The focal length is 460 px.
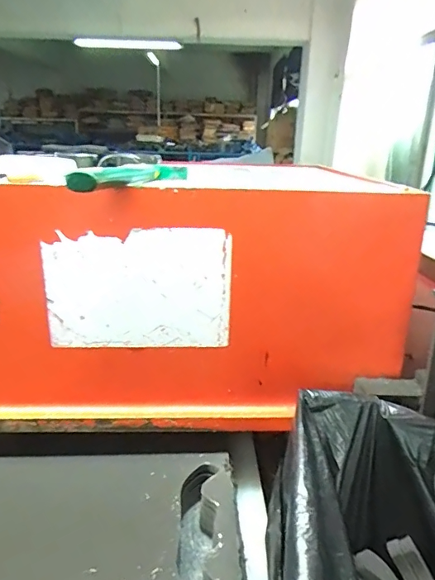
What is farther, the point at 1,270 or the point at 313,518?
the point at 1,270

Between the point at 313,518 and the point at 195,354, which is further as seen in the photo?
the point at 195,354

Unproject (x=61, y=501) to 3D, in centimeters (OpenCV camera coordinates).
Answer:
(-20.4, 27.7, 60.2)

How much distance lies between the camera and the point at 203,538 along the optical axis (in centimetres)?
63.2

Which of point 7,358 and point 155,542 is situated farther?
point 7,358

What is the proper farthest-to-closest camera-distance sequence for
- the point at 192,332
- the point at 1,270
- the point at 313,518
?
the point at 192,332 → the point at 1,270 → the point at 313,518

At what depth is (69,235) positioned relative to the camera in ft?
2.040

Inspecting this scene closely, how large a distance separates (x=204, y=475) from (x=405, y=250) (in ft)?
1.415

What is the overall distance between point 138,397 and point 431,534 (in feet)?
1.409

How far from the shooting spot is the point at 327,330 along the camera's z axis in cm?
67.4

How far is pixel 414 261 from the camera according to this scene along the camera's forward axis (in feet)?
2.107

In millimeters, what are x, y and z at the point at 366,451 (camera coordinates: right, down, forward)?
(192, 208, 591)

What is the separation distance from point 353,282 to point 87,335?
384 mm

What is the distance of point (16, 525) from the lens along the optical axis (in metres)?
0.563

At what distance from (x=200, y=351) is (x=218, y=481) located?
183mm

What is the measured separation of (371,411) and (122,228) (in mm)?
401

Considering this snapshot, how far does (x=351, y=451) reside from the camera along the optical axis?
59.1 centimetres

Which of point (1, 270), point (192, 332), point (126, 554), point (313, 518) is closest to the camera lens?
point (313, 518)

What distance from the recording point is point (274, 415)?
0.681m

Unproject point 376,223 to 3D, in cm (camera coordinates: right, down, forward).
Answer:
(21.7, -9.1, 62.5)

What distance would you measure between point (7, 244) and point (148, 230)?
0.583 feet

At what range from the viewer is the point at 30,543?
0.543m

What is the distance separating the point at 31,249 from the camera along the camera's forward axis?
1.936ft
